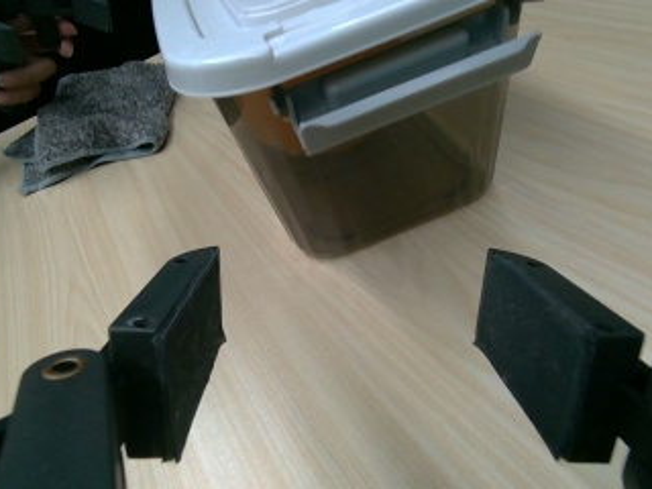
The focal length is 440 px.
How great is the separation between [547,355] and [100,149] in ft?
1.365

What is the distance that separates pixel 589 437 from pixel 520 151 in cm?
24.1

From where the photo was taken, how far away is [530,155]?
278mm

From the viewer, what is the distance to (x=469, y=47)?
0.563ft

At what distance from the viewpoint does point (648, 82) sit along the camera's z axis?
0.981 feet

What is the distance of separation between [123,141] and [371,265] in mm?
281

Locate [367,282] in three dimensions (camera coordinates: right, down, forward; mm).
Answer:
(22, 20, 242)

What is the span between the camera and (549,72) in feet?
1.095

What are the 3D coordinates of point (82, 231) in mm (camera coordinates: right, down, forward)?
(-193, -10, 341)

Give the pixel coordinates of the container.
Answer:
(365, 131)

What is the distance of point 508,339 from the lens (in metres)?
0.092

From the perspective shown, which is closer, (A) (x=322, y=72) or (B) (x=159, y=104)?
(A) (x=322, y=72)

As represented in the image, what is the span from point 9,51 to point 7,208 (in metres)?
0.154

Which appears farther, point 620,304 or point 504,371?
point 620,304

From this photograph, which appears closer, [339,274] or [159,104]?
[339,274]

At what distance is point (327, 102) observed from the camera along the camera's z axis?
6.58 inches

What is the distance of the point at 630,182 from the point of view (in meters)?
0.246

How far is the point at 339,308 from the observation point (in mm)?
234
